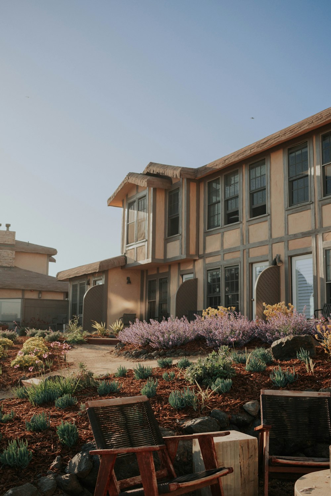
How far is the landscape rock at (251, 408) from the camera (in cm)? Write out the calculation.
Opposite edges: (243, 408), (260, 408)
Physical size ≈ 20.1 cm
Size in the image = 260 − 243 = 17 px
Focal length ≈ 480 px
Distance from the camera = focal length × physical size / size in the image = 480 × 20.1 / 17 = 567.5 cm
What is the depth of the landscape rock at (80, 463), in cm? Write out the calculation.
Opposite edges: (66, 466), (92, 466)
Physical size ≈ 23.8 cm
Size in the image = 92 − 66 = 26 px
Distance from the camera = focal length × physical size / size in the image = 480 × 23.8 / 26 = 439.4 cm
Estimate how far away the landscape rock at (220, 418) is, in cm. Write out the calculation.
Opposite edges: (212, 409), (227, 426)
Physical size ≈ 25.5 cm
Size in the image = √((227 − 212)² + (426 − 409)²) = 23 px
Distance from the camera = focal length × physical size / size in the image = 480 × 25.5 / 23 = 532.2 cm
